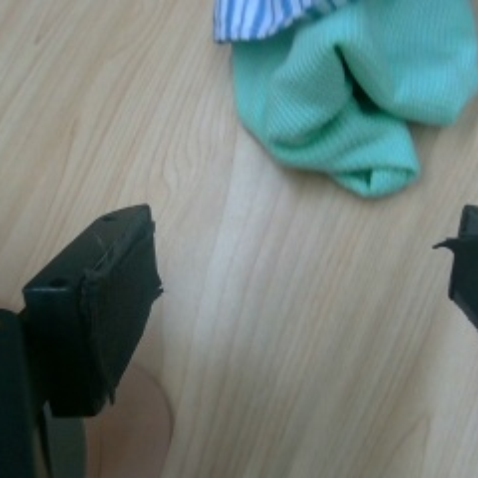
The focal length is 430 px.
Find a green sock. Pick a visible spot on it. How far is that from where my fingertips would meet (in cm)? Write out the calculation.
Where the fingertips would meet: at (311, 246), depth ≈ 11.2 cm
Green sock: at (359, 100), depth ≈ 18.0 cm
Ahead = object depth - fingertip depth = 18.0 - 11.2 = 6.8 cm
Right of the fingertips ≈ 2.6 cm
Down from the fingertips ≈ -6.0 cm
Total distance = sqrt(ahead^2 + right^2 + down^2) = sqrt(6.8^2 + 2.6^2 + (-6.0)^2) = 9.4 cm
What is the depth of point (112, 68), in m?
0.261
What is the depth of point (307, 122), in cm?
17.4
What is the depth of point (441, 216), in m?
0.190
